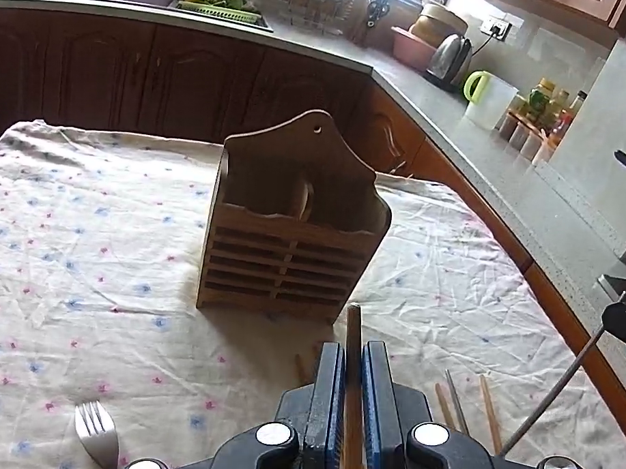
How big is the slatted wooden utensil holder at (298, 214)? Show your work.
Actual size ~ 18.9 cm
Opposite edges: (286, 312), (314, 110)
Apparent size = sqrt((314 - 286)**2 + (312 - 110)**2) = 204 px
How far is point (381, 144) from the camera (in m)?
1.24
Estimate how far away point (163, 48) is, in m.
1.10
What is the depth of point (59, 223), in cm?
37.0
